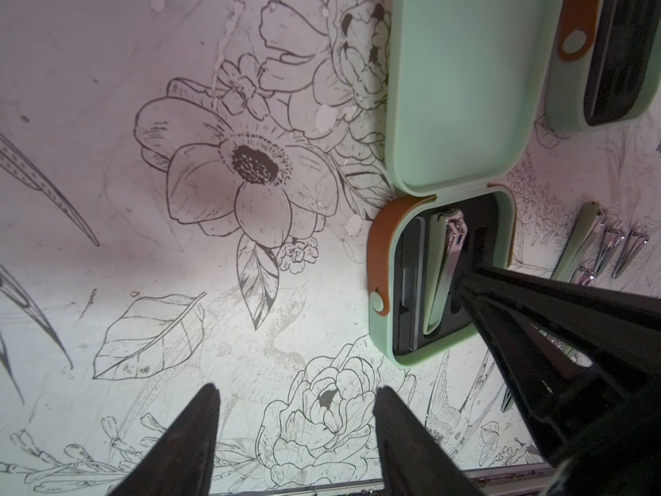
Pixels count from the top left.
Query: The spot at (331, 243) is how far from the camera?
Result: 6.3 inches
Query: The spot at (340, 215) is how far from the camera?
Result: 6.3 inches
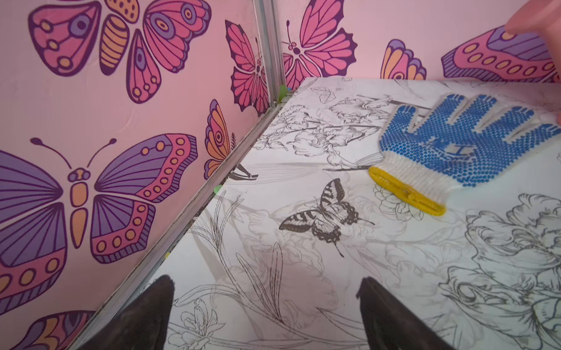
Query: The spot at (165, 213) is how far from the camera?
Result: 11.4 inches
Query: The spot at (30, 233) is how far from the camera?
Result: 6.5 inches
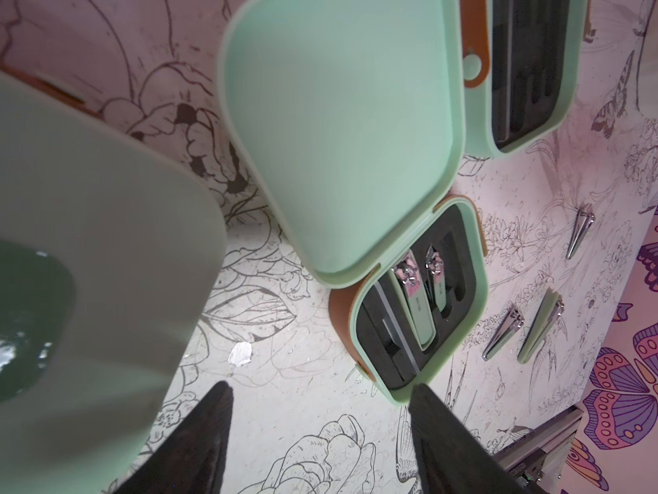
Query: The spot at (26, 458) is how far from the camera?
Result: 2.9 inches
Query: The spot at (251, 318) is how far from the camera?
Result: 5.1 inches
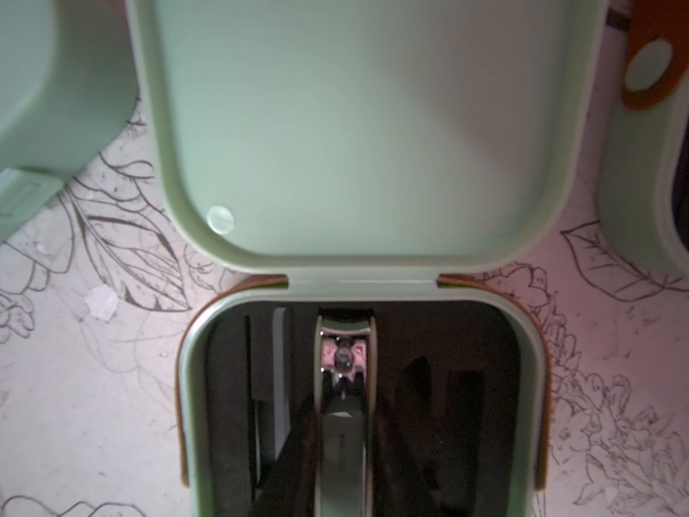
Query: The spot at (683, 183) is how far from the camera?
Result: 3.3 inches
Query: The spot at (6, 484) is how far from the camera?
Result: 4.5 inches
